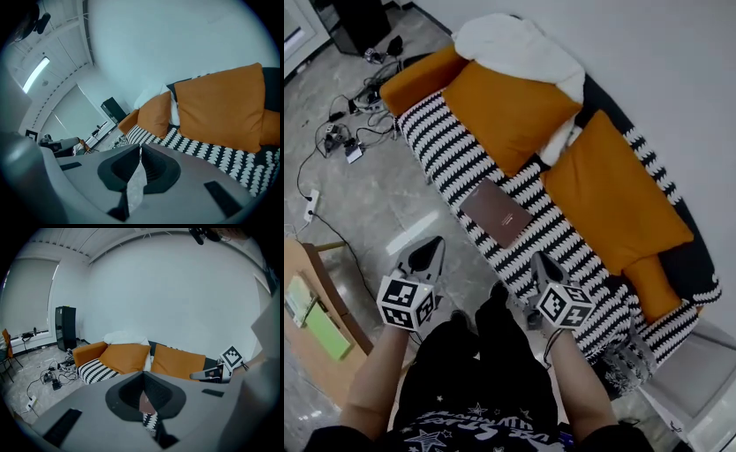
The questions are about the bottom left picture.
### how about the spot at pixel column 107, row 364, is it farther than 1100mm from the camera
Write 1 for yes and 0 for no.
0

### What is the distance between the camera and the spot at pixel column 159, row 326?
756mm.

### I need to know which is nearer the camera, the spot at pixel column 162, row 357 or the spot at pixel column 87, row 289.
The spot at pixel column 162, row 357.

### Would you say the spot at pixel column 179, row 357 is behind the spot at pixel column 135, row 316, depth-wise, from the camera's view? Write 1 for yes and 0 for no.
0

### Work out how far the spot at pixel column 131, row 303 is from the camera's viewpoint.
849mm.

